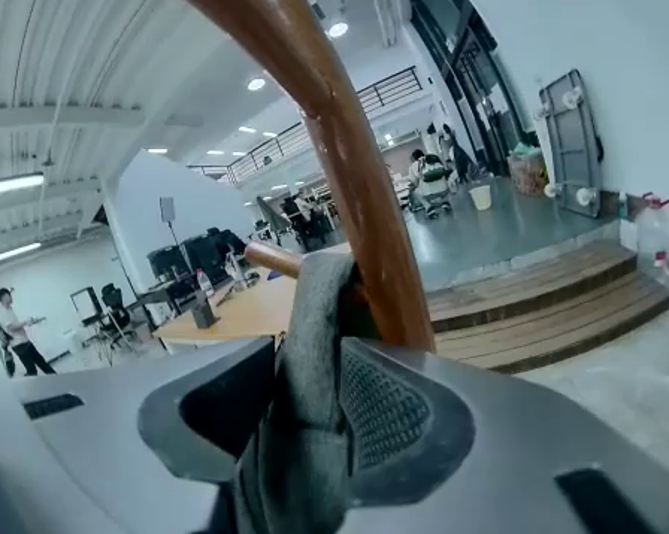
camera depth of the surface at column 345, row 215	118 millimeters
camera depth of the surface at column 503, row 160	3152 millimeters
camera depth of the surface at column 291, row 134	5175 millimeters
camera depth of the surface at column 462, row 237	2126 millimeters
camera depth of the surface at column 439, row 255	2036 millimeters
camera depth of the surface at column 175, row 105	1721 millimeters
